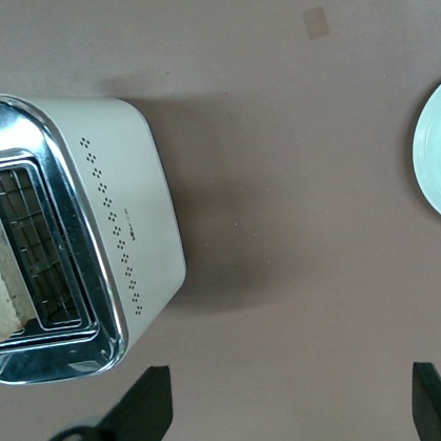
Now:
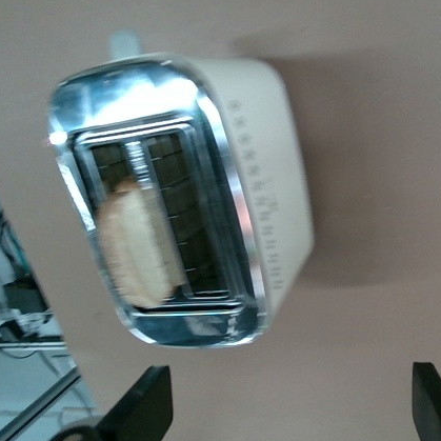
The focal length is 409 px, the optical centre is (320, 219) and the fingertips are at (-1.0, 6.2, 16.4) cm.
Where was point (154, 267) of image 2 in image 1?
out of view
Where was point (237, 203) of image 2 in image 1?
[85, 234]
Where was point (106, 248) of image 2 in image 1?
out of view
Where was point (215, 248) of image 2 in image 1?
[66, 278]
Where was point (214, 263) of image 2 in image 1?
[70, 294]
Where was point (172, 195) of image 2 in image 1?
[22, 228]
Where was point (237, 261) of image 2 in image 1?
[89, 289]
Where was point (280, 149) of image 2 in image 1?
[140, 183]
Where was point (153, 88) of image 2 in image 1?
out of view
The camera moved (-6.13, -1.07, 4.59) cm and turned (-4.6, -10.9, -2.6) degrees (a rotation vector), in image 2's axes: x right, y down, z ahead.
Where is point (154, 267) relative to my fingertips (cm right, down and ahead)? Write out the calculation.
In image 1: out of view, so can't triangulate
Estimated depth ≈ 32.9 cm
Right of the camera = (x - centre x) · depth / focal length = (154 - 320) · 32.9 / 409 = -13.4 cm
Down from the camera = (y - centre y) · depth / focal length = (267 - 219) · 32.9 / 409 = 3.9 cm
Offset = (right, down, depth) - fingertips = (-13.4, 3.9, 32.9) - (-1.0, 6.2, 16.4) = (-12.4, -2.3, 16.5) cm
Would the fingertips close on that exact spot? no
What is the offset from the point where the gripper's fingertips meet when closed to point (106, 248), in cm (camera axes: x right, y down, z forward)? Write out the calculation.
In image 1: out of view, so can't triangulate
Estimated depth ≈ 29.5 cm
Right of the camera = (x - centre x) · depth / focal length = (106 - 320) · 29.5 / 409 = -15.4 cm
Down from the camera = (y - centre y) · depth / focal length = (248 - 219) · 29.5 / 409 = 2.1 cm
Offset = (right, down, depth) - fingertips = (-15.4, 2.1, 29.5) - (-1.0, 6.2, 16.4) = (-14.4, -4.1, 13.1) cm
Would the fingertips close on that exact spot? no
